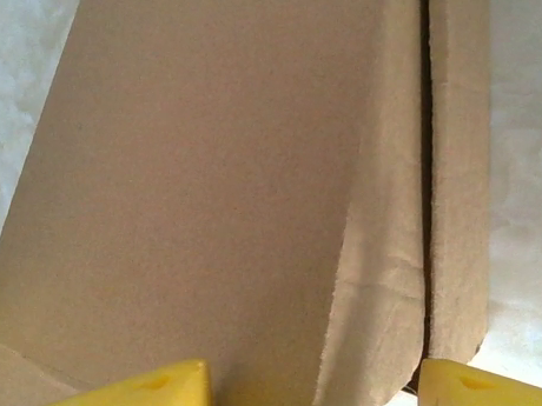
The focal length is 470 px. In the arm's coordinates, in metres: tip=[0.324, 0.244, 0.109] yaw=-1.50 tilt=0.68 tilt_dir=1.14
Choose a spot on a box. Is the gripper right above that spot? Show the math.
Box: pixel (230, 155)
Going straight down, the gripper lands at: (315, 382)
Gap right in the image ≈ -0.034 m
Gap up in the image ≈ 0.045 m
Image right, in the arm's axes = (cos(yaw), sin(yaw)) = (cos(-1.50), sin(-1.50)) = (0.071, -0.997)
Image up, in the arm's axes = (-sin(yaw), cos(yaw)) = (0.997, 0.071)
Move = gap right × image right + gap up × image up = -0.034 × (0.071, -0.997) + 0.045 × (0.997, 0.071) = (0.042, 0.037) m
New position = tip + move = (0.324, 0.244) + (0.042, 0.037) = (0.366, 0.281) m
Distance to move = √(0.042² + 0.037²) = 0.056 m
Lined up (within 0.02 m)? 0.056 ≥ 0.02, so no
